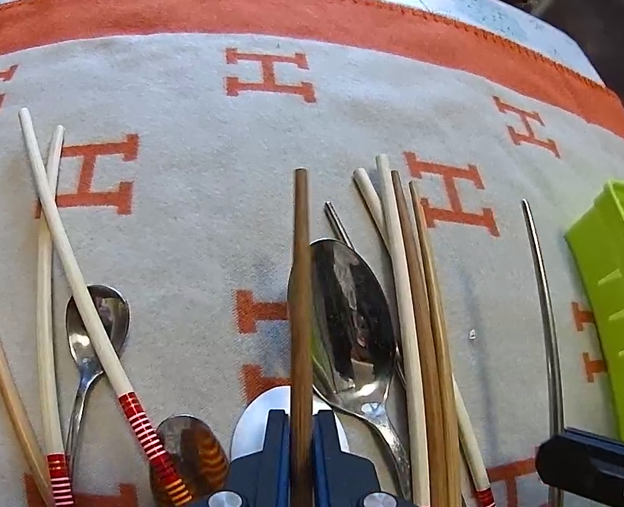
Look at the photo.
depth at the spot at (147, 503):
4.5 inches
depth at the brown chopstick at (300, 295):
5.1 inches
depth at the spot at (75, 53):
7.7 inches
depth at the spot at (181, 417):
4.8 inches
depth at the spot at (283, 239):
6.7 inches
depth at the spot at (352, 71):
9.0 inches
